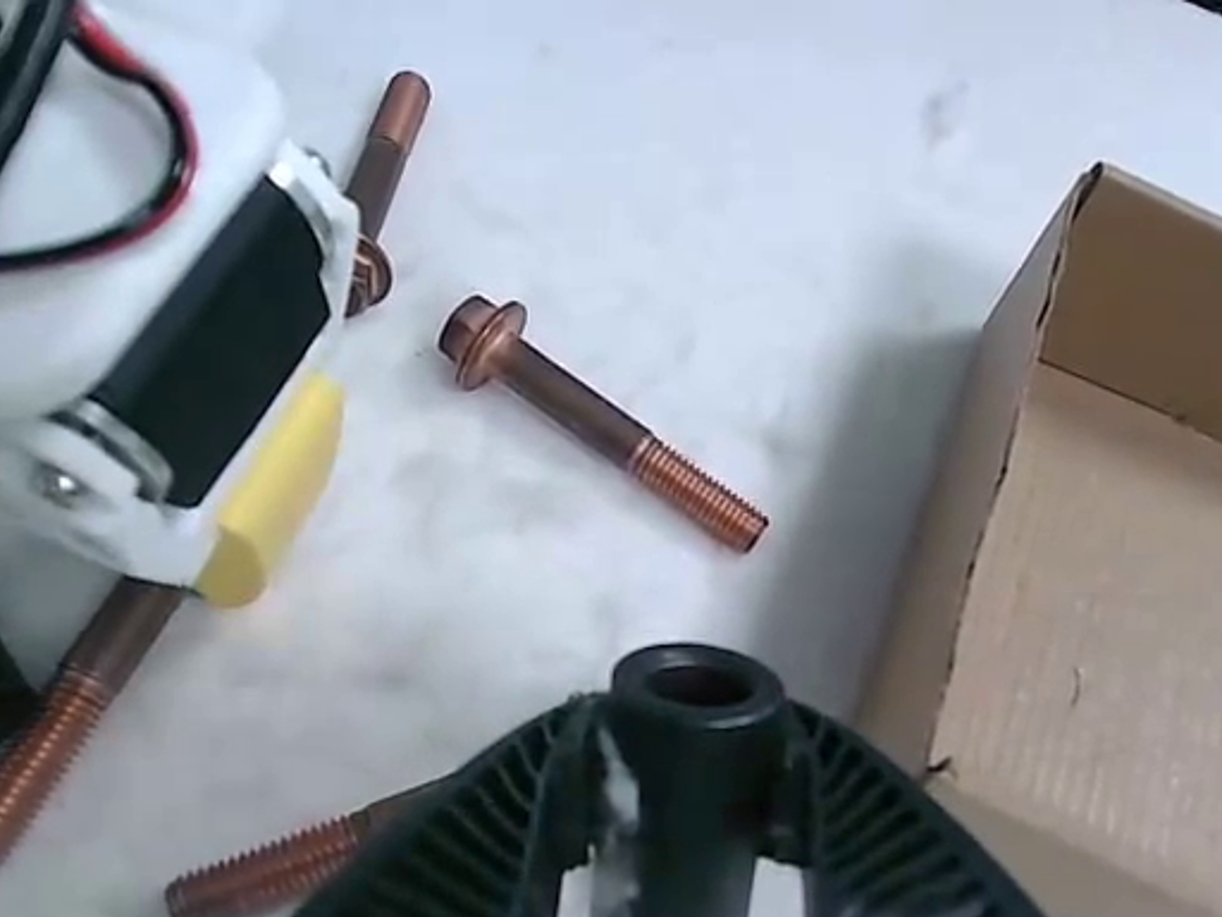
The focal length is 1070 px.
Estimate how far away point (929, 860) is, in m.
0.099
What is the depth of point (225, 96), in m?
0.114
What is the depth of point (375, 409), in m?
0.209
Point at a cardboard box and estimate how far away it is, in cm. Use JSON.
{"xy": [1180, 657], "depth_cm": 22.1}
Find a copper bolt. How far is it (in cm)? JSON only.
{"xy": [480, 340], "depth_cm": 20.5}
